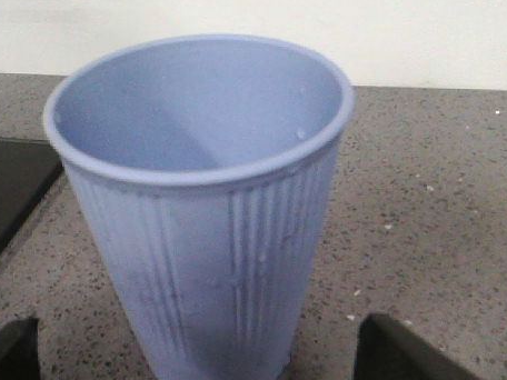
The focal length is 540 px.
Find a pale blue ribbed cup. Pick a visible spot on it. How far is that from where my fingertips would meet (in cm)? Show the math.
Where the fingertips would meet: pixel (205, 356), depth ≈ 11.7 cm
Pale blue ribbed cup: pixel (196, 142), depth ≈ 19.0 cm
Ahead = object depth - fingertip depth = 19.0 - 11.7 = 7.3 cm
Right of the fingertips ≈ -0.3 cm
Down from the fingertips ≈ -5.5 cm
Distance = sqrt(ahead^2 + right^2 + down^2) = sqrt(7.3^2 + (-0.3)^2 + (-5.5)^2) = 9.1 cm
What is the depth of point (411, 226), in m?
0.263
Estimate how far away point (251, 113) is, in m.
0.179
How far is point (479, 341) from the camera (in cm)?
20.8
